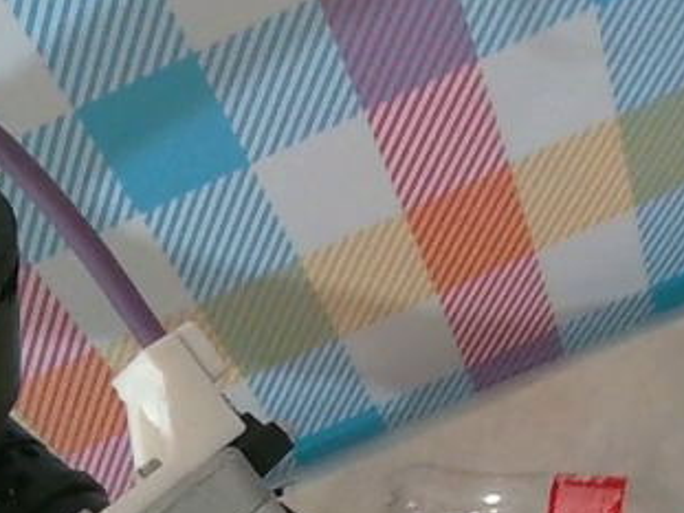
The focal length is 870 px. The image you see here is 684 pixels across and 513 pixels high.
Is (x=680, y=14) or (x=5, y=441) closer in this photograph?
(x=5, y=441)

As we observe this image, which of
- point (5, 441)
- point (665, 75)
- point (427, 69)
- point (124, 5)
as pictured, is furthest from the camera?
point (665, 75)

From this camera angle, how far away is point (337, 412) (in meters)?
0.76

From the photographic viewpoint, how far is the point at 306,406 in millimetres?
746

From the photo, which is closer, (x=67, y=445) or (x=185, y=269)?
(x=185, y=269)

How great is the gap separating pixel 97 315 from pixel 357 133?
239 mm

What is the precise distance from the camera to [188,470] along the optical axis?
0.590 ft

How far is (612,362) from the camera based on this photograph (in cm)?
68.3

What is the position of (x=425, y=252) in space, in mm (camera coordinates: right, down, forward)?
(66, -2, 686)

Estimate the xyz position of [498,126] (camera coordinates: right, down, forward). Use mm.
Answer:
(114, -94, 642)

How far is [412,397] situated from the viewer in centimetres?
76.5

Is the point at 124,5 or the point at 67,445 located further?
the point at 67,445

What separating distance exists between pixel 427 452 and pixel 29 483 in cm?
47.3

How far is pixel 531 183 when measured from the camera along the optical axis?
26.49 inches

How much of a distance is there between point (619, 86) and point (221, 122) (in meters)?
0.29

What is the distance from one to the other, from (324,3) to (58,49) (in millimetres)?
170

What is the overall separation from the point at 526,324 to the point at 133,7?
1.348ft

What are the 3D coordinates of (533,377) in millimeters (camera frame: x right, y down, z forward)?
(158, 100, 705)

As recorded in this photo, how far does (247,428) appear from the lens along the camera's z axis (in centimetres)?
19.0

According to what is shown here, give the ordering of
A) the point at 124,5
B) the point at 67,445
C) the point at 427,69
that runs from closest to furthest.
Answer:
1. the point at 124,5
2. the point at 427,69
3. the point at 67,445

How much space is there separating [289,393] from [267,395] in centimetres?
1.9

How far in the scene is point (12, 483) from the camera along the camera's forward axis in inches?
9.57

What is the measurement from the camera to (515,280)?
0.72 m
